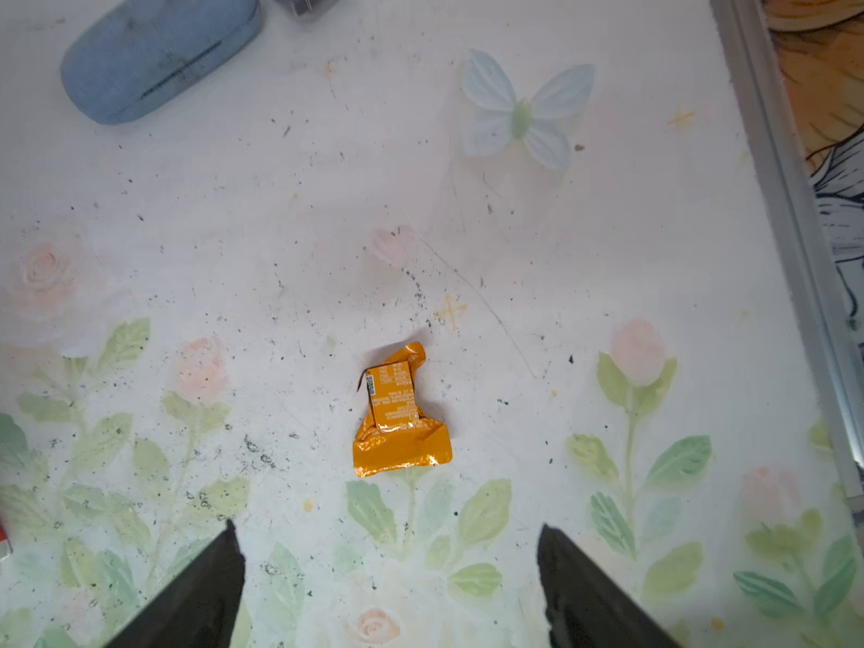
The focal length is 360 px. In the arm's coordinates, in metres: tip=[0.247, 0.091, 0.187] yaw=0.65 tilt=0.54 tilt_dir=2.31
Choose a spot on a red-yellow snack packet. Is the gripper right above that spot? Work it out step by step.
Red-yellow snack packet: pixel (401, 439)
Going straight down, the gripper lands at: (398, 436)
Gap right in the picture: about 0.002 m
Gap up in the picture: about -0.003 m
Picture right, in the arm's axes = (cos(yaw), sin(yaw)) = (cos(0.65), sin(0.65)) = (0.796, 0.605)
Picture up, in the arm's axes = (-sin(yaw), cos(yaw)) = (-0.605, 0.796)
Move = gap right * picture right + gap up * picture up = 0.002 * (0.796, 0.605) + (-0.003) * (-0.605, 0.796) = (0.003, -0.001) m
Target = tip + move = (0.247, 0.091) + (0.003, -0.001) = (0.250, 0.090) m
Distance to move = sqrt(0.003^2 + (-0.001)^2) = 0.003 m
Lined up (within 0.02 m)? 0.003 < 0.02, so yes
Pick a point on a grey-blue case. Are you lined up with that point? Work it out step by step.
Grey-blue case: pixel (156, 44)
Going straight down, the gripper lands at: (398, 436)
Gap right in the picture: about -0.173 m
Gap up in the picture: about 0.267 m
Picture right, in the arm's axes = (cos(yaw), sin(yaw)) = (cos(0.65), sin(0.65)) = (0.796, 0.605)
Picture up, in the arm's axes = (-sin(yaw), cos(yaw)) = (-0.605, 0.796)
Move = gap right * picture right + gap up * picture up = -0.173 * (0.796, 0.605) + 0.267 * (-0.605, 0.796) = (-0.299, 0.108) m
Target = tip + move = (0.247, 0.091) + (-0.299, 0.108) = (-0.052, 0.199) m
Distance to move = sqrt((-0.299)^2 + 0.108^2) = 0.318 m
Lined up (within 0.02 m)? 0.318 >= 0.02, so no
